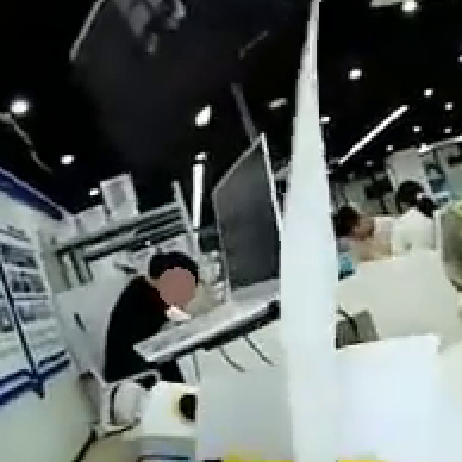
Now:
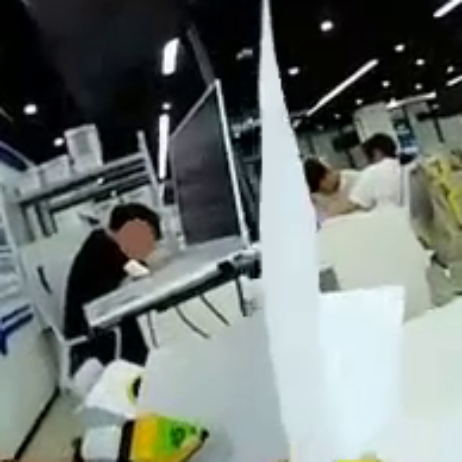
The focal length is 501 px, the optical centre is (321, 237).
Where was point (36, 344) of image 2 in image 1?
[74, 388]
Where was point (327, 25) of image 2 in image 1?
[355, 72]
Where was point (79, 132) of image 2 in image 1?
[115, 182]
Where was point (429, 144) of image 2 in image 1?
[461, 187]
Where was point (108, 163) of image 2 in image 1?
[144, 212]
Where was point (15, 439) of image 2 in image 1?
out of view
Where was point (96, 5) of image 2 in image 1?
[142, 63]
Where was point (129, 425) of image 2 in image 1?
moved
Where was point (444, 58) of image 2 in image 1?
out of view
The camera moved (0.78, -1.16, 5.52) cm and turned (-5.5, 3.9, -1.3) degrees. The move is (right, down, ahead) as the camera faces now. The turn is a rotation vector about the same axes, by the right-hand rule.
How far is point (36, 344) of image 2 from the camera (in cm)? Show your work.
Same point in image 1: (74, 388)
Lens distortion: too large to triangulate
Estimated depth ~ 362.0 cm
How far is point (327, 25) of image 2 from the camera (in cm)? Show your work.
Same point in image 1: (355, 72)
Lens distortion: too large to triangulate
Estimated depth ~ 462.3 cm
